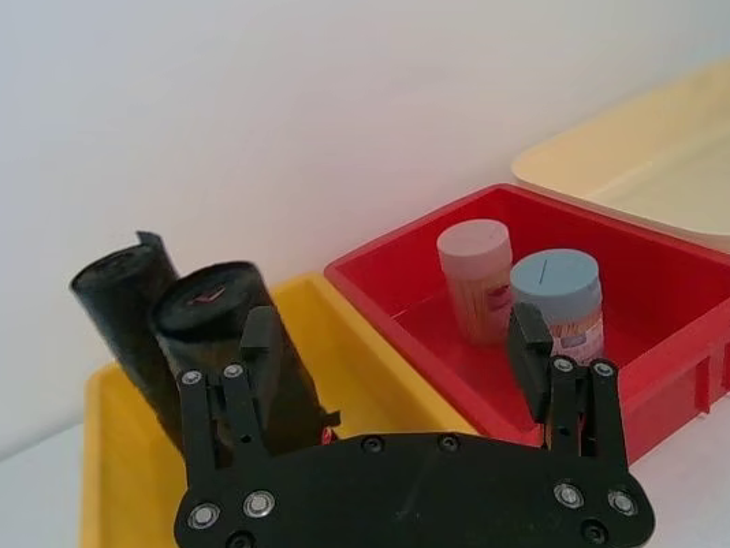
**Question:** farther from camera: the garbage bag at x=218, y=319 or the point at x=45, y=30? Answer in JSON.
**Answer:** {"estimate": "point at x=45, y=30"}

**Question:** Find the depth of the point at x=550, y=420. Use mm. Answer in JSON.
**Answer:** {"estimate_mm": 137}

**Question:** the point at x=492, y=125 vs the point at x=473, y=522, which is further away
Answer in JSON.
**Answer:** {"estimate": "point at x=492, y=125"}

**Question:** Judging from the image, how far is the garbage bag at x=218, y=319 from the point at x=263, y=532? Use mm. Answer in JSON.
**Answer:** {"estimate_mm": 119}

